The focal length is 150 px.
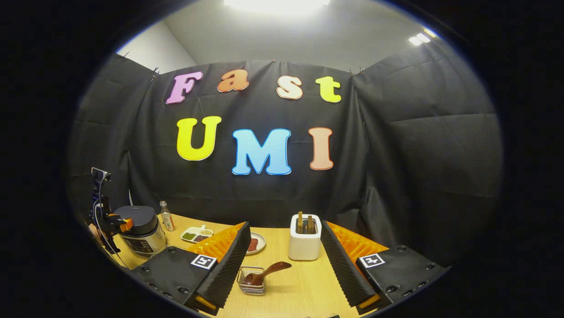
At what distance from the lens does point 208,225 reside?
71.5cm

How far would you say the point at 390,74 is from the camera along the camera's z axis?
608mm

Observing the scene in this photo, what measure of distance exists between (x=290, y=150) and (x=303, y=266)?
0.710 metres

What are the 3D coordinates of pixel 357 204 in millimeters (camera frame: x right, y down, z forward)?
(507, 346, 841)

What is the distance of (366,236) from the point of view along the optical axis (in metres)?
0.674

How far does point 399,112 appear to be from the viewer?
0.610m

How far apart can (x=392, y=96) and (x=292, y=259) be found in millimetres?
1134

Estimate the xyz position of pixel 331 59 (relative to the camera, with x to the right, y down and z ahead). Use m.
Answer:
(0.528, -1.228, 1.166)

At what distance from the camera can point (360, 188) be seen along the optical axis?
33.60 inches

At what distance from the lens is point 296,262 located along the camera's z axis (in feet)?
1.404

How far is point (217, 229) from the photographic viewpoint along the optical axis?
68.3 cm

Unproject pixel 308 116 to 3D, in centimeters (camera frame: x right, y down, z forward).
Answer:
(17.2, -32.2, 92.4)

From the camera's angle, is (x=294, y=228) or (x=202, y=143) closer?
(x=294, y=228)

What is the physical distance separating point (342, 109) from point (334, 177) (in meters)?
0.562

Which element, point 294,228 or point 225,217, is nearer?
point 294,228

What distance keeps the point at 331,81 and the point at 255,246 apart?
133.1cm

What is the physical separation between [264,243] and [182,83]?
1325 mm

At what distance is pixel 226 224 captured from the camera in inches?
30.07

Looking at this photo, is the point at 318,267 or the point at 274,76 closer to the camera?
the point at 318,267

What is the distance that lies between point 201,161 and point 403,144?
1.218 m

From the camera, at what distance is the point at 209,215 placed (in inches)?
32.38
